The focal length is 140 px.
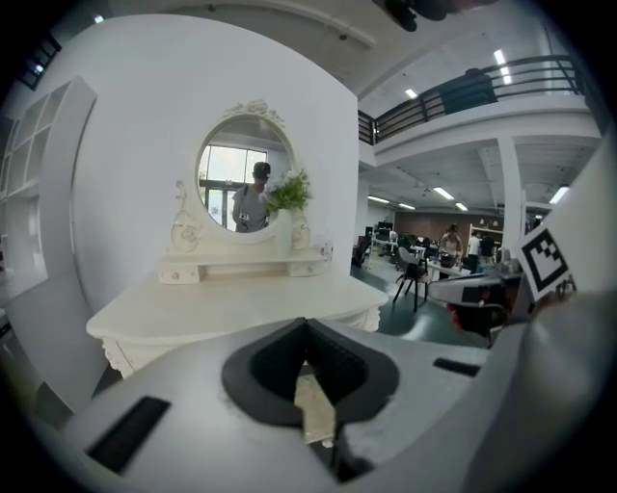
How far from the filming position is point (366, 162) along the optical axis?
266.8cm

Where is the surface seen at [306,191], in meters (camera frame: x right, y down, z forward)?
(-0.009, -0.241, 0.604)

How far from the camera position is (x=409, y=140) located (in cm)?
193.3

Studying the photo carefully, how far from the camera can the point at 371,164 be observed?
8.948 feet

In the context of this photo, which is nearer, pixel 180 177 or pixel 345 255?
pixel 180 177

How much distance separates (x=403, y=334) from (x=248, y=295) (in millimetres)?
1535

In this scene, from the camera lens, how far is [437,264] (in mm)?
2252

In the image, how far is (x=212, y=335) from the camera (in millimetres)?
273

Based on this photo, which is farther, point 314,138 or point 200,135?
point 314,138

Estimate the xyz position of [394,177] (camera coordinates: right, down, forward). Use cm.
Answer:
(234.1, -188.6, 339.5)

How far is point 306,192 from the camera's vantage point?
1.983ft

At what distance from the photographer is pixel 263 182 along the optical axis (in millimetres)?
655

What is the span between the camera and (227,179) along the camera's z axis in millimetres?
583

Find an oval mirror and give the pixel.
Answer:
[244, 188]

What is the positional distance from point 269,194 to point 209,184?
0.285 metres

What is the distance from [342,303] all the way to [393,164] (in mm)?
3273

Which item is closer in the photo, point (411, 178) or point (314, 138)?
point (314, 138)

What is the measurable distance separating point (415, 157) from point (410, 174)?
1587 mm
